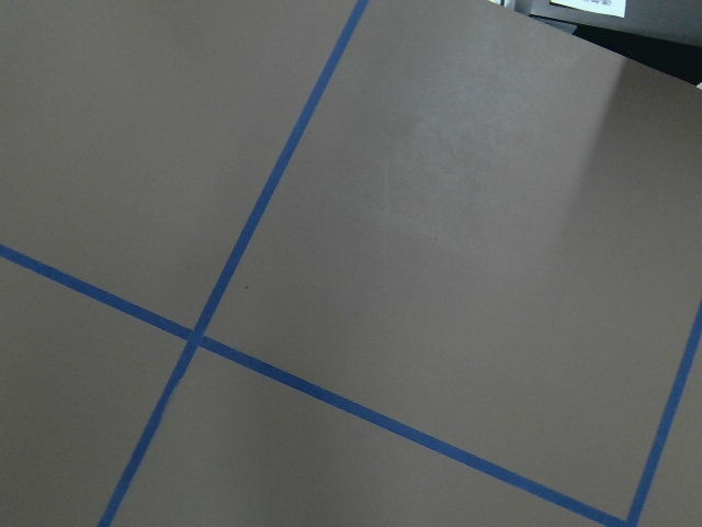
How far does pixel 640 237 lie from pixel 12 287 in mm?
556

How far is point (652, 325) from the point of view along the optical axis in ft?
1.47

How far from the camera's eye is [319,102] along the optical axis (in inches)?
18.46

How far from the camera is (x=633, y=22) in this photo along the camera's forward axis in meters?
0.52

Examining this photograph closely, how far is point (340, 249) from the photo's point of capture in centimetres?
45.0

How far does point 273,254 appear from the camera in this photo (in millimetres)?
448

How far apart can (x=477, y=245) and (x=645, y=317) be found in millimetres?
161

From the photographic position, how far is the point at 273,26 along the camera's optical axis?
18.82 inches

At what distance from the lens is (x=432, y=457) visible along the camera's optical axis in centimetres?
42.6

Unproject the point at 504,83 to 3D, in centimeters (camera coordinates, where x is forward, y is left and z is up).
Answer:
(47.5, -14.2, 16.7)

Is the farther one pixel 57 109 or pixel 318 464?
pixel 57 109

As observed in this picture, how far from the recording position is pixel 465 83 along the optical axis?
1.557 ft

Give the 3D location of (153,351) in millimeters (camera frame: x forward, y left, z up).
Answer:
(433, 170, -77)

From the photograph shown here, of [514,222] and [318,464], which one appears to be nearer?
[318,464]

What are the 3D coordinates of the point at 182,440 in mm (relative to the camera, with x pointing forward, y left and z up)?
(423, 142, -149)

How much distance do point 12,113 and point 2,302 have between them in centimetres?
17.2

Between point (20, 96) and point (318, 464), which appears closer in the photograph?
point (318, 464)

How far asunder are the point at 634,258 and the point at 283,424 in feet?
1.12

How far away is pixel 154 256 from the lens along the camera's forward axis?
445mm

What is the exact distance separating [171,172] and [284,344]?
0.604ft

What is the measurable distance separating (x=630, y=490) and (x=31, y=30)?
67.5 centimetres
